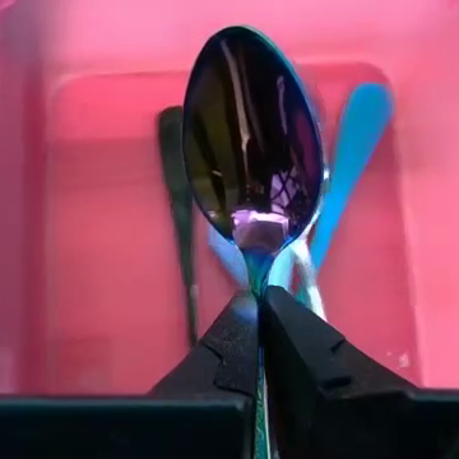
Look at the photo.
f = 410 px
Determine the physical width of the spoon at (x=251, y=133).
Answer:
1.4 inches
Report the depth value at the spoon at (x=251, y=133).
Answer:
4.2 inches
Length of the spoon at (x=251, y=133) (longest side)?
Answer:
2.3 inches
